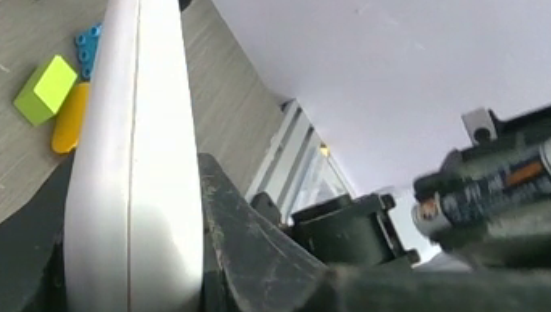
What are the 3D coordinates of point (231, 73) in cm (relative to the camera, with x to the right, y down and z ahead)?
(-5.2, -9.6, 80.5)

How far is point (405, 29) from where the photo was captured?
2.765ft

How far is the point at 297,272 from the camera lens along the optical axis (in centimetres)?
8.5

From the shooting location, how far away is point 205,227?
3.89 inches

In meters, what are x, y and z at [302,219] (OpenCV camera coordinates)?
(0.020, 0.052, 0.612)

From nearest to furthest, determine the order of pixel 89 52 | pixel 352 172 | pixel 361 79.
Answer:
pixel 89 52 < pixel 361 79 < pixel 352 172

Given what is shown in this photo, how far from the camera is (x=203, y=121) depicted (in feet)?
2.339

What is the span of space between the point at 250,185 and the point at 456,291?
71.3 cm

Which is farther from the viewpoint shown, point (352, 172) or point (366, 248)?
point (352, 172)

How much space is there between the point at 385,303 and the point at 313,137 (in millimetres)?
891

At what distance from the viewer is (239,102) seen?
798mm

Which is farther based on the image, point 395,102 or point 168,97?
point 395,102

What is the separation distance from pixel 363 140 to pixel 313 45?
0.144m

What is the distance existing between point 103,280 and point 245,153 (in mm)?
684

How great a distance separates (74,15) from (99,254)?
21.51 inches

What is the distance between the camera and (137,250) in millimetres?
81

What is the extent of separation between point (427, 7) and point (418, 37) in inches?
1.51

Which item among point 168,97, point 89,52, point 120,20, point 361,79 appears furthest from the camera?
point 361,79

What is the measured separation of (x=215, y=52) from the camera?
79.1 centimetres

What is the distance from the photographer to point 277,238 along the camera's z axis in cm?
9.7

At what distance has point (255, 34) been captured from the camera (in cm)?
87.7

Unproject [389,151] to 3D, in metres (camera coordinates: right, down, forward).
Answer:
(0.140, -0.008, 0.931)

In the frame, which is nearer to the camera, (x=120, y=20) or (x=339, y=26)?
(x=120, y=20)
